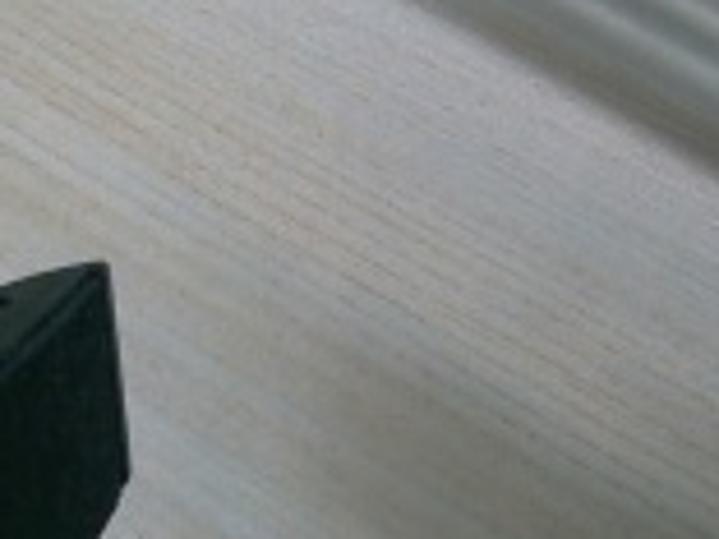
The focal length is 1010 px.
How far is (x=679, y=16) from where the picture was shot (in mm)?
139

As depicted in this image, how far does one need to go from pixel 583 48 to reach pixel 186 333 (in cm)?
6.9

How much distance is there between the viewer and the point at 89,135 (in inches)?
5.88

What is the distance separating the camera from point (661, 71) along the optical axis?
138 millimetres

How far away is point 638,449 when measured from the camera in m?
0.128

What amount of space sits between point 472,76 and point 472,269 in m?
0.028

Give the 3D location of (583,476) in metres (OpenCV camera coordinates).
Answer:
(0.029, 0.027, 0.129)

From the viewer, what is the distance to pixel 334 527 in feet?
0.434

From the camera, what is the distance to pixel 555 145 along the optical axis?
0.454 ft

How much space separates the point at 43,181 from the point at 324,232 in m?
0.042

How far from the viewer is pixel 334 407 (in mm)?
136

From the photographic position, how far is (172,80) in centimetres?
14.9

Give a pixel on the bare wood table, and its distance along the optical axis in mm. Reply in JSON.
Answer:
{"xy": [177, 43], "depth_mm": 150}

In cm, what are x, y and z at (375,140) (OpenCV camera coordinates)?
(0.3, -1.8, 14.2)

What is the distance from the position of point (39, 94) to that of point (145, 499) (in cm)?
6.1
